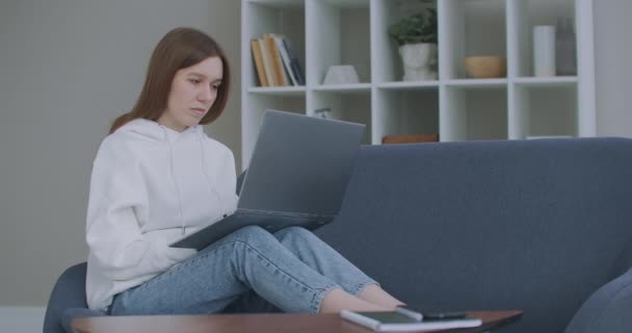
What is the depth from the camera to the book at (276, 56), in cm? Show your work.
Opposite edges: (270, 33), (283, 86)
True size across the view ≈ 23.2 cm
Size in pixels = √((283 - 270)² + (86 - 33)²) = 55 px
Focal length ≈ 910 px
Distance = focal length × true size / size in pixels = 910 × 23.2 / 55 = 383.9 cm
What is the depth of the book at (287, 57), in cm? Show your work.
Opposite edges: (280, 34), (297, 85)
True size across the view ≈ 22.9 cm
Size in pixels = √((297 - 280)² + (85 - 34)²) = 54 px
Distance = focal length × true size / size in pixels = 910 × 22.9 / 54 = 385.9 cm
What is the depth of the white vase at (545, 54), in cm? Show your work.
Opposite edges: (544, 25), (544, 76)
True size across the view ≈ 19.9 cm
Size in pixels = 76 - 25 = 51 px
Distance = focal length × true size / size in pixels = 910 × 19.9 / 51 = 355.1 cm
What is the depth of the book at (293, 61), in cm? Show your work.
Opposite edges: (285, 37), (301, 85)
True size across the view ≈ 21.7 cm
Size in pixels = √((301 - 285)² + (85 - 37)²) = 51 px
Distance = focal length × true size / size in pixels = 910 × 21.7 / 51 = 387.2 cm
